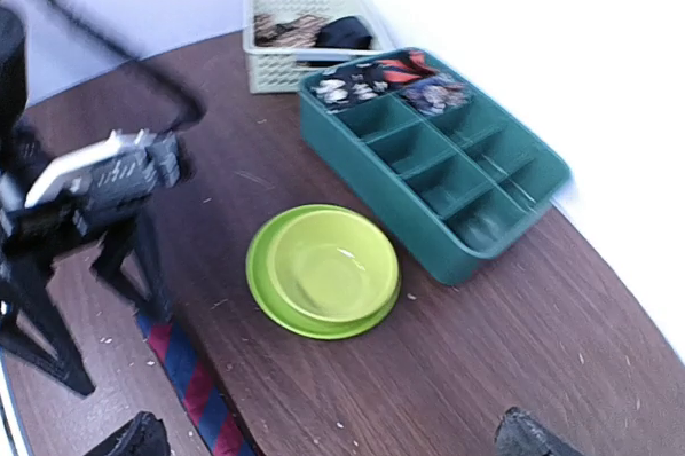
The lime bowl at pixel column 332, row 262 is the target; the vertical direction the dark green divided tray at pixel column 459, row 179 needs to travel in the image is down.
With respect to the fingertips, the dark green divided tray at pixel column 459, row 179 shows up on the right side of the frame.
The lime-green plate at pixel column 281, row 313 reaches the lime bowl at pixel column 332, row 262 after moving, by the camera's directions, 0.05 m to the right, 0.04 m up and 0.03 m forward.
